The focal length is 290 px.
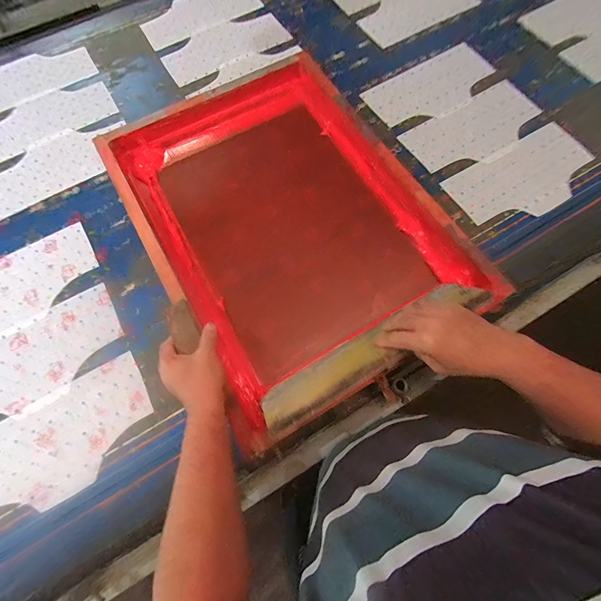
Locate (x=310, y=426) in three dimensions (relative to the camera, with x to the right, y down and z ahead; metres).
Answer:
(0.017, 0.217, 0.509)

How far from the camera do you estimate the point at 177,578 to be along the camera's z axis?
300 mm

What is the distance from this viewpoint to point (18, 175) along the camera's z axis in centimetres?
67.3

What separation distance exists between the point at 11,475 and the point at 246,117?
831 millimetres

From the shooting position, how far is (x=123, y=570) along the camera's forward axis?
446 mm

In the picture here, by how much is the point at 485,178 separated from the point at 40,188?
982mm

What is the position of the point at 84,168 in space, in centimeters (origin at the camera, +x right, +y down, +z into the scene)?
(-49.4, -30.2, 67.5)

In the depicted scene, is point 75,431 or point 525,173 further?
point 525,173

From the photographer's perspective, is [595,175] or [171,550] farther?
[595,175]

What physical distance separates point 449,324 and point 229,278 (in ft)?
1.270

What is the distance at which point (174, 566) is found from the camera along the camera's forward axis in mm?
307

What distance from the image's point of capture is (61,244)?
0.611 m

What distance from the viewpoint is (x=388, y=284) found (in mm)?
557

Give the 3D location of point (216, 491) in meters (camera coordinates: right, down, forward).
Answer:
(-0.101, 0.231, 0.356)

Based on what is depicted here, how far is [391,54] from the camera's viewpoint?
79.0 cm

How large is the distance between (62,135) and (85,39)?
1.153ft

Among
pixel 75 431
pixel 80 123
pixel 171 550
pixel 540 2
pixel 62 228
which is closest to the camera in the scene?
pixel 171 550

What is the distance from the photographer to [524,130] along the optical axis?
2.232 feet

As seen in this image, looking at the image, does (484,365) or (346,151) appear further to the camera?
(346,151)

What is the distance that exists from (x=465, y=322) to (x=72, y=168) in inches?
33.87

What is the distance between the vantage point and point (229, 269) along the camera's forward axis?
57.3 centimetres

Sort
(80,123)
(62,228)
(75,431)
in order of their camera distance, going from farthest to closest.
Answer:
(80,123) → (62,228) → (75,431)

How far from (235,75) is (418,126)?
1.579 feet
